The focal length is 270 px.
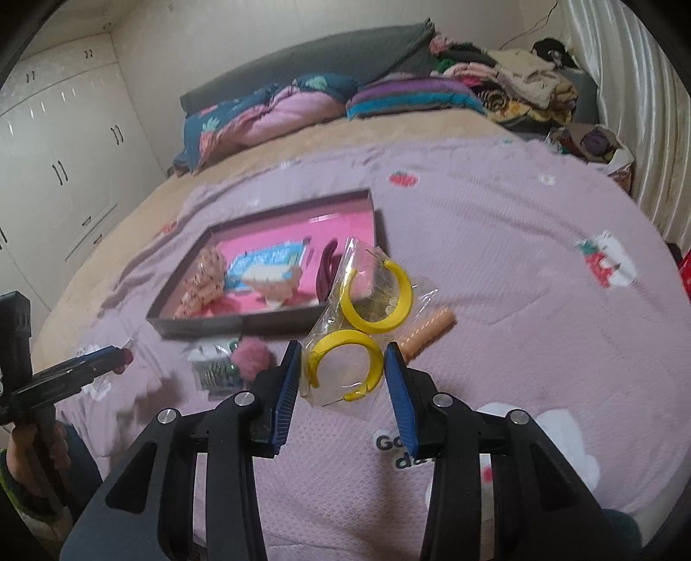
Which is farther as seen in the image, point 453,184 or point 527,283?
point 453,184

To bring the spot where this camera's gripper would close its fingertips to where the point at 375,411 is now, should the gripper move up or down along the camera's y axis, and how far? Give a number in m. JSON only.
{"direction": "down", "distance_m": 0.063}

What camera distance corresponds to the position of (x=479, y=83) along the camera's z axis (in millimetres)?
1036

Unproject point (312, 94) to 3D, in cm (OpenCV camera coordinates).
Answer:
(-15.4, -94.0, 107.1)

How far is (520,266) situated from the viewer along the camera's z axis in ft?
0.789

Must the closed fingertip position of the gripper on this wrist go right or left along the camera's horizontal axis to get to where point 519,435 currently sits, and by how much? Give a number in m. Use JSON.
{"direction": "right", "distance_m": 0.049}

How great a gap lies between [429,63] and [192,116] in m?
1.646

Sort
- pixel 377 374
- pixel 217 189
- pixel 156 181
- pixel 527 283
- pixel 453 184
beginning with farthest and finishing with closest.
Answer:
pixel 156 181, pixel 217 189, pixel 453 184, pixel 527 283, pixel 377 374

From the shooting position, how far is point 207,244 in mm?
434

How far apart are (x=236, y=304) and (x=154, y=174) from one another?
9.581 feet

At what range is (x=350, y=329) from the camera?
12.0 centimetres

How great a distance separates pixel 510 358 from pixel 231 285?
0.339 metres

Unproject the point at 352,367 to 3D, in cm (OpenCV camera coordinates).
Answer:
(0.4, 4.0, 12.0)

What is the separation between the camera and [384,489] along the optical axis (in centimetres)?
14.3

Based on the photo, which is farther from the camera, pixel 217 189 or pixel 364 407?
pixel 217 189

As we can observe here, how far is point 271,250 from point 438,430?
0.355m

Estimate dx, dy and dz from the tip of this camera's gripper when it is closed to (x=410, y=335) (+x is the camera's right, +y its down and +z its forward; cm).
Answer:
(5.5, 0.7, 8.5)

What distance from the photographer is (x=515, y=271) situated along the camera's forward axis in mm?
238

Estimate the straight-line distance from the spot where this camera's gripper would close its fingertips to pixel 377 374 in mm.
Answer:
19

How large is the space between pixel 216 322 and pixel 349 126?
0.982m

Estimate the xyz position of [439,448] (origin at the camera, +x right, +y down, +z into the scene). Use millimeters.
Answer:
(26, 46, 60)

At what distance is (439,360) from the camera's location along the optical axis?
0.201 m

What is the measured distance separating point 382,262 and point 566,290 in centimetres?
22.2

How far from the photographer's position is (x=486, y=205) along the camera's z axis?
1.073 ft

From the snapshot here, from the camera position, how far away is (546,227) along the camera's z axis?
0.264 m

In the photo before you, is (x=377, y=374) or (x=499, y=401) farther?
(x=499, y=401)

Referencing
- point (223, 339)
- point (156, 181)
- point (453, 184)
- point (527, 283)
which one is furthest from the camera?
point (156, 181)
